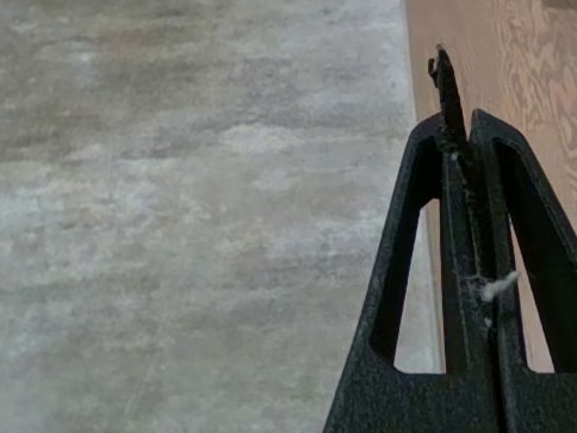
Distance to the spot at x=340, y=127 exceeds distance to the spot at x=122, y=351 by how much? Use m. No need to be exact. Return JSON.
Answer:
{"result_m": 0.2}
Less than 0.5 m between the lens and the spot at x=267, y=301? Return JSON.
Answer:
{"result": false}
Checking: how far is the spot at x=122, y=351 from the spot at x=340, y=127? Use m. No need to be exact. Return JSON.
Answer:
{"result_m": 0.6}
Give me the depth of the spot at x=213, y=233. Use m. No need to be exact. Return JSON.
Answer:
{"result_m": 1.4}
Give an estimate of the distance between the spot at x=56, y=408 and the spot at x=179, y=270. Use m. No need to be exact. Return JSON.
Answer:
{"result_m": 0.3}
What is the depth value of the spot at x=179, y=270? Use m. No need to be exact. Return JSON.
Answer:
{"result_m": 1.3}
